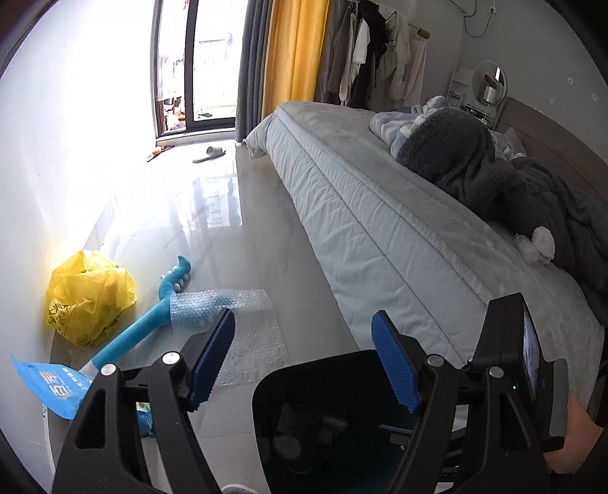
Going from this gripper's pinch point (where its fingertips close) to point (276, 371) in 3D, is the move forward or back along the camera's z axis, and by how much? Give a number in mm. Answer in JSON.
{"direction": "forward", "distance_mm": 147}

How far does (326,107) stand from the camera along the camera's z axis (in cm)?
89.6

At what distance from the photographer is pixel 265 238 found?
35.27 inches

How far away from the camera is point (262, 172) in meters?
1.32

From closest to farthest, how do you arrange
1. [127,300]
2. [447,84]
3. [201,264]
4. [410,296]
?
[410,296], [127,300], [201,264], [447,84]

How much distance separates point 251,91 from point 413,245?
1.69m

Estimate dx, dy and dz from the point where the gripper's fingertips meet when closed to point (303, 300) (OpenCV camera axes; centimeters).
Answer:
(0.3, 11.2, 57.4)

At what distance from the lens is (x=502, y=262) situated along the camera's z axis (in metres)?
0.24

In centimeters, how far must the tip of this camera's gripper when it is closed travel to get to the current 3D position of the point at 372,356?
24.1

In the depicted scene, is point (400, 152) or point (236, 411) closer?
point (400, 152)

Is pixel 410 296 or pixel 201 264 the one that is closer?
pixel 410 296

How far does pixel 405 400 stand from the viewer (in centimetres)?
6.9

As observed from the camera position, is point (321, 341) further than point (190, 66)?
No

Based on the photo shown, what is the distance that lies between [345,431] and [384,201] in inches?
19.77

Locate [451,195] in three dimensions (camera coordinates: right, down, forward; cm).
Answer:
(26.6, -10.1, 34.8)

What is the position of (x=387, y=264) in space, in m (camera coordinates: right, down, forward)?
(0.127, 0.018, 0.334)

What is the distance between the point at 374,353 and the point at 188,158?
5.397 ft

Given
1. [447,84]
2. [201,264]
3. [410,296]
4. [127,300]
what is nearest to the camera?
[410,296]

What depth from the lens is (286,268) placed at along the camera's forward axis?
2.598 feet

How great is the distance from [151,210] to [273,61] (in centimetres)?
132.5

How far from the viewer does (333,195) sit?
48.5cm

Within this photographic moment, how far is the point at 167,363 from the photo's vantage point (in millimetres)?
69

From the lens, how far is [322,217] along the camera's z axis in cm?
51.4

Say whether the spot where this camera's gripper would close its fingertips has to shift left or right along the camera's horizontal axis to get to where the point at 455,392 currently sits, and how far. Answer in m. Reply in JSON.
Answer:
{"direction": "right", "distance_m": 0.052}

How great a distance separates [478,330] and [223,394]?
541 millimetres

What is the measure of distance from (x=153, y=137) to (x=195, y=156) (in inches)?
24.64

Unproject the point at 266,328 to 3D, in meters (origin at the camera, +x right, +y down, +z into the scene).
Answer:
(-0.101, 0.211, 0.620)
